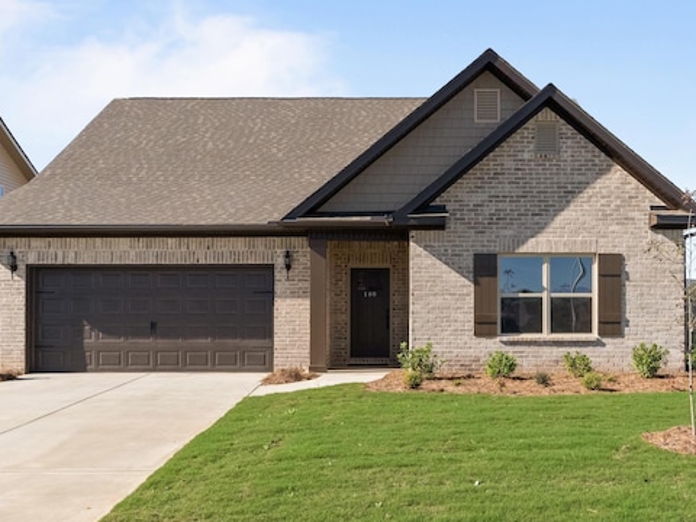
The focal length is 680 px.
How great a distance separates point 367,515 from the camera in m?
5.45

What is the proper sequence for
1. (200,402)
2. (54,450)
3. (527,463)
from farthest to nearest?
(200,402) > (54,450) > (527,463)

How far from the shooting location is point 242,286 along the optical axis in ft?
51.7

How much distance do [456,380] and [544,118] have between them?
546 centimetres

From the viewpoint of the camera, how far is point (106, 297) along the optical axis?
1585cm

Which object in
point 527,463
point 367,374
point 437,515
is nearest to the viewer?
point 437,515

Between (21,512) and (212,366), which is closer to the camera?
(21,512)

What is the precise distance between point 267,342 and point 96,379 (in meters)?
3.81

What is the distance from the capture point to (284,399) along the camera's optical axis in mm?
11211

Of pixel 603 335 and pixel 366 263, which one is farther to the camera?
pixel 366 263

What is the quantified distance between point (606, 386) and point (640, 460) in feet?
17.5

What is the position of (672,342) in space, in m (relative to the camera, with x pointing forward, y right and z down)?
(13.46, 6.37, 1.61)

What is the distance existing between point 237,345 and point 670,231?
9.52m

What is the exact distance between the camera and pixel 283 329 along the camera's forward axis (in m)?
15.4

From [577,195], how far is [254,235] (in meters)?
6.99

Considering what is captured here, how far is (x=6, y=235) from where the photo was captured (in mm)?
15685

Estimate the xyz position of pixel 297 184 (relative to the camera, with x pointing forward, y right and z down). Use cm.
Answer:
(1688, -124, -189)

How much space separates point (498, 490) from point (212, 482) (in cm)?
267

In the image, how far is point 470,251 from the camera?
1356 cm

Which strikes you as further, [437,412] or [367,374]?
[367,374]

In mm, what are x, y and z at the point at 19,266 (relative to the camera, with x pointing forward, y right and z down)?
(15684, -7644, 118)

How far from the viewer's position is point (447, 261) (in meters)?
13.6

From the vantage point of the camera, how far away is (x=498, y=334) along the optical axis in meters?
13.5
